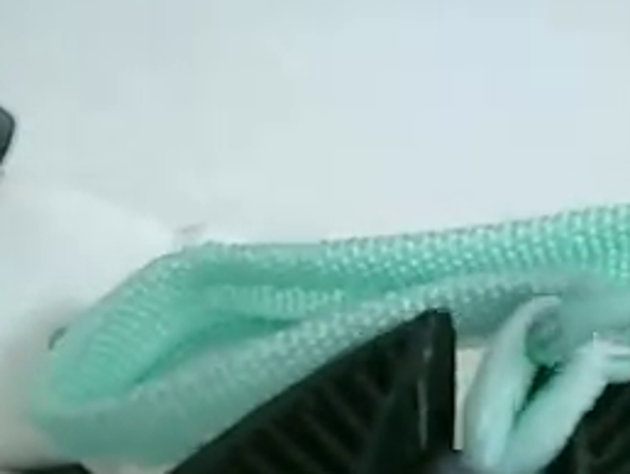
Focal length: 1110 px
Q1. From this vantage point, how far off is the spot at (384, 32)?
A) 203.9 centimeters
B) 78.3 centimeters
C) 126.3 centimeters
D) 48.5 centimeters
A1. D

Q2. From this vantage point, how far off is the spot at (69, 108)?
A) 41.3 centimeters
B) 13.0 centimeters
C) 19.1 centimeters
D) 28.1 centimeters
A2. A

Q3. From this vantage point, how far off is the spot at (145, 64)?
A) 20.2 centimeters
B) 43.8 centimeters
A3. B

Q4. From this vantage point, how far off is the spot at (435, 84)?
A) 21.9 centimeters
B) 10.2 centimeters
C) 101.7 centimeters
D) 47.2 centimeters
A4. D

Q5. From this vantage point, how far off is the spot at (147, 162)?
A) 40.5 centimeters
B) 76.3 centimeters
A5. A

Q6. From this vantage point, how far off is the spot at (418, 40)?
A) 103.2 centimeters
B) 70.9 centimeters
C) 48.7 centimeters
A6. C

